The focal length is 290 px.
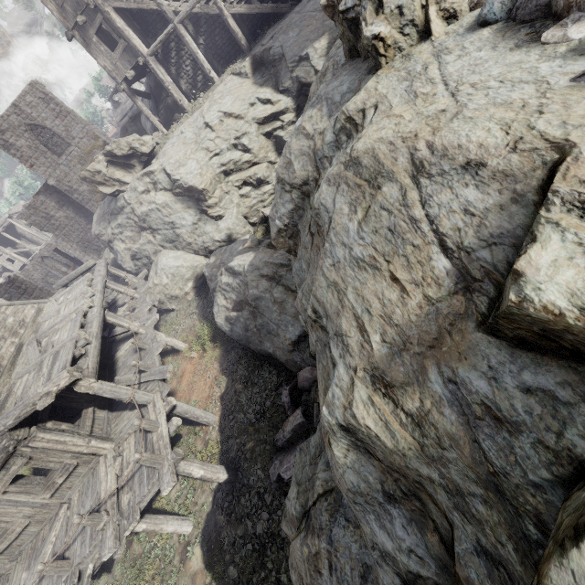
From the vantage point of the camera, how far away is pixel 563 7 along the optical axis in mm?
1950

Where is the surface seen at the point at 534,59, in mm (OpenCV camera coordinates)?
(1595, -1535, 1930)

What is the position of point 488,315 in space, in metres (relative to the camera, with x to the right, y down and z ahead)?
(1.07, 0.13, 1.60)

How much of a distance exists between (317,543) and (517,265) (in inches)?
191

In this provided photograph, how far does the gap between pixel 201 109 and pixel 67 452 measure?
1619 cm

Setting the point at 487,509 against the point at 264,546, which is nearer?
the point at 487,509

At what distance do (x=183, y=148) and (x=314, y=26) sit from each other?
26.6 feet

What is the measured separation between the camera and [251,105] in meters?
14.4

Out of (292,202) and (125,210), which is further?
(125,210)

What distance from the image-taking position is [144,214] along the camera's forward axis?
16344mm

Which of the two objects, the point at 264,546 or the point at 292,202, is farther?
the point at 264,546

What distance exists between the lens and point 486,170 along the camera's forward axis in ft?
5.55

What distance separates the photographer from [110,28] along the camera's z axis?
594 inches

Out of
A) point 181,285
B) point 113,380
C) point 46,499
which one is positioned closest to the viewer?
point 46,499

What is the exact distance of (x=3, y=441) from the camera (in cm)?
783

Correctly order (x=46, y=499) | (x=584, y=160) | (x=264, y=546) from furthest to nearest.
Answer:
(x=46, y=499) → (x=264, y=546) → (x=584, y=160)

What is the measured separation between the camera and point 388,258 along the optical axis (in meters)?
2.17

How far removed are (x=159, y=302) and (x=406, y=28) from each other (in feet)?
54.9

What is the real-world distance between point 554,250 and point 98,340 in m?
12.2

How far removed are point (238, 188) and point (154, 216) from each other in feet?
16.8

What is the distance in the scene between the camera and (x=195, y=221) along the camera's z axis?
52.0ft

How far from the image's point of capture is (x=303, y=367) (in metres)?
8.70

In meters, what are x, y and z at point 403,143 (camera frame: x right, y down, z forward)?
(0.85, -1.14, 2.24)
